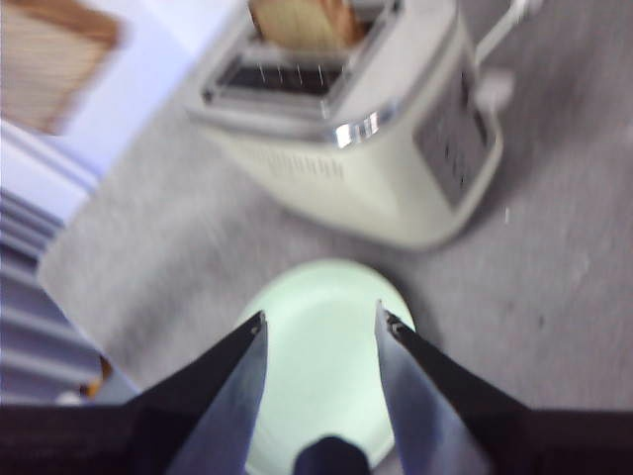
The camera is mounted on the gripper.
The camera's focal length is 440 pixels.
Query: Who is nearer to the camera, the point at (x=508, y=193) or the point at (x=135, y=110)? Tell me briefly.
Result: It looks like the point at (x=508, y=193) is nearer.
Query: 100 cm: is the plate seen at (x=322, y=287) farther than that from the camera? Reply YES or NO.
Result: NO
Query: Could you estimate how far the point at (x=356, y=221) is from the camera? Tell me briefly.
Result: It's roughly 42.8 cm from the lens.
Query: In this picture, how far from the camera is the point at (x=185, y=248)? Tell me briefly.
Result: 60.9 cm, roughly.
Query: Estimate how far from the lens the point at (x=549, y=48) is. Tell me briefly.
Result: Estimated at 46.5 cm.
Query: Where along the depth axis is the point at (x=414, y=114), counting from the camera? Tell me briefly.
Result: I'd say 29.8 cm.
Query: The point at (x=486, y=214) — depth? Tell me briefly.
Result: 41.0 cm.
